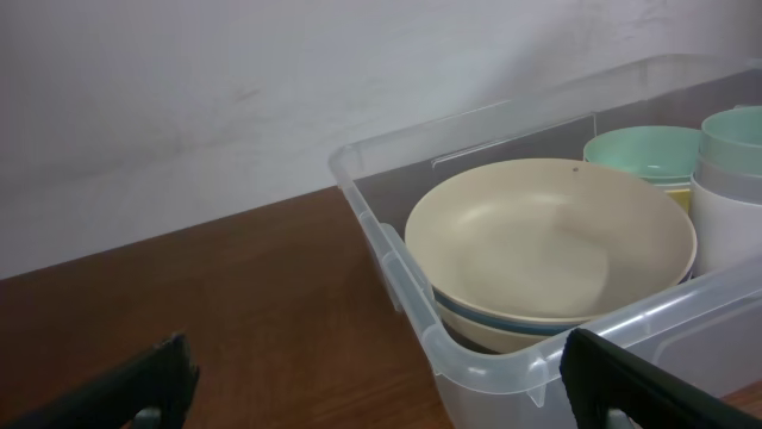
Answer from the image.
**Question:** Estimate the left/right move needed to align the gripper with the container near (x=688, y=328). Reply in plain English.
**Answer:** I'd say 119 millimeters to the right.

**Question:** Given the gripper's current pointing direction, how far ahead of the fingertips is the container near (x=688, y=328)? Reply in plain English.
**Answer:** 43 millimeters.

